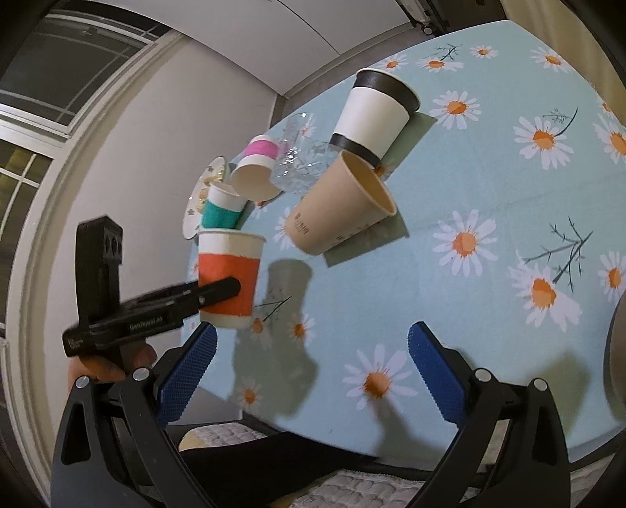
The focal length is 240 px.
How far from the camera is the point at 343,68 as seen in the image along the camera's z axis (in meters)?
1.06

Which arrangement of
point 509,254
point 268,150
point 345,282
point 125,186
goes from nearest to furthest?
point 509,254
point 345,282
point 268,150
point 125,186

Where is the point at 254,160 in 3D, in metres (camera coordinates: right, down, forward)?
(-0.073, -0.133, 0.296)

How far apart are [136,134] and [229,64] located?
0.84 metres

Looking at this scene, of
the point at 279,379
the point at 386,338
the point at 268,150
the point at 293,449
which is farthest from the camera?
the point at 293,449

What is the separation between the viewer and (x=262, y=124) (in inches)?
47.96

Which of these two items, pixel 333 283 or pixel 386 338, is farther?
pixel 333 283

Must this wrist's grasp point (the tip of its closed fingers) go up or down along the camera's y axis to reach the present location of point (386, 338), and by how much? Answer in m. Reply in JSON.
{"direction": "down", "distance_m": 0.028}

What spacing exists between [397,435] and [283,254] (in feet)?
0.77

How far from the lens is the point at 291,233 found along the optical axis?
8.68 inches

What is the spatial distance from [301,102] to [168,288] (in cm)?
142.2

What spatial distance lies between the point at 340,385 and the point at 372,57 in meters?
1.45

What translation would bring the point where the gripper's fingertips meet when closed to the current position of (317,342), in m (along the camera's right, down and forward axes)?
(0.007, 0.045, 0.100)

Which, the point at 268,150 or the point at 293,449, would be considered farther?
the point at 293,449

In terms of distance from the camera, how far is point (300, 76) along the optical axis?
1197 millimetres

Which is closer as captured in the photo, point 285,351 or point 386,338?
point 386,338

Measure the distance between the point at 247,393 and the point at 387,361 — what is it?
203 mm

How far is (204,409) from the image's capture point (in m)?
0.69

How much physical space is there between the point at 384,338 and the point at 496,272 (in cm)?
10.4

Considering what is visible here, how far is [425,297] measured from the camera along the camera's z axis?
171 millimetres

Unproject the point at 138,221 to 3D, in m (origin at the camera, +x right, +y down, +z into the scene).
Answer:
(-0.585, -0.131, 0.662)

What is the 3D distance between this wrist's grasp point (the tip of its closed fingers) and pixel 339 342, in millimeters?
96

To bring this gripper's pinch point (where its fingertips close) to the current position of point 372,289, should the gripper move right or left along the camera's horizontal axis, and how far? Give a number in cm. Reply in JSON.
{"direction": "right", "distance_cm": 5.4}

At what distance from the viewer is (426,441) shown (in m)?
0.13

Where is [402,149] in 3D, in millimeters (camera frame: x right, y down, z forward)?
(96, -115, 216)

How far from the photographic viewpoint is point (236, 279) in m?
0.21

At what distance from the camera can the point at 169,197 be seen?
0.77 m
